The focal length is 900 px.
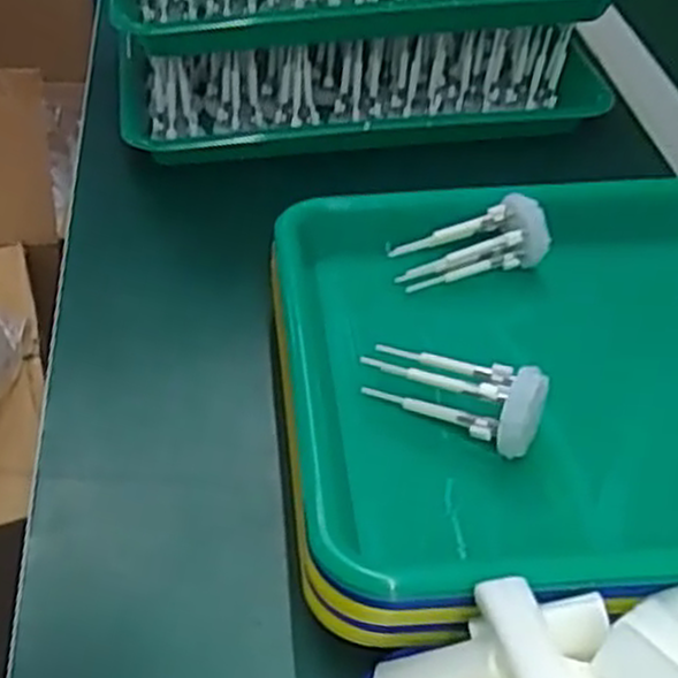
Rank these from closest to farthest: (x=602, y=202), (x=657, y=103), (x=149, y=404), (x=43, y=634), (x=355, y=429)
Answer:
(x=43, y=634) → (x=355, y=429) → (x=149, y=404) → (x=602, y=202) → (x=657, y=103)

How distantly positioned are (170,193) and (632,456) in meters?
0.328

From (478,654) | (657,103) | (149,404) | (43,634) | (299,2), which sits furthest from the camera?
(657,103)

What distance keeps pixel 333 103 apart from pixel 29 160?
14.13 inches

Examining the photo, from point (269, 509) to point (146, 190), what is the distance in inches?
11.26

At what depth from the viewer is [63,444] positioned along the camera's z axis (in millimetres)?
437

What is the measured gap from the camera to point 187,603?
0.369 meters

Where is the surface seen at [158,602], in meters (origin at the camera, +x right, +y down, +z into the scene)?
(-0.077, 0.113, 0.369)

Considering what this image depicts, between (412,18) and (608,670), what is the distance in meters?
0.415

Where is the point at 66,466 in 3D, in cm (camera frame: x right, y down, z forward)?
(-13.4, 6.3, 42.2)

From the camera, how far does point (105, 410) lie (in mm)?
461

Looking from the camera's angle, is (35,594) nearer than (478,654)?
No

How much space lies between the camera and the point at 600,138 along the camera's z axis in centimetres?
64.8

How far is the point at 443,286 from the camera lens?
479 mm

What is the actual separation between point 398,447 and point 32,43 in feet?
2.934

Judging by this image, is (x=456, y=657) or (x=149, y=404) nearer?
(x=456, y=657)

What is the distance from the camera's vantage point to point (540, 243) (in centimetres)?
47.6

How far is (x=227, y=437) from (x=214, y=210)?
0.637 ft

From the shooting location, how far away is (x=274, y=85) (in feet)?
2.146

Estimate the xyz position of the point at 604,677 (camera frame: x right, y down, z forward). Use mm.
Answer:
(83, 108, 290)

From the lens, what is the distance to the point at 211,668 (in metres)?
0.350

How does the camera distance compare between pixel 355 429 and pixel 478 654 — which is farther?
pixel 355 429

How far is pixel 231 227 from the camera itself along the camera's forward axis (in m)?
0.567
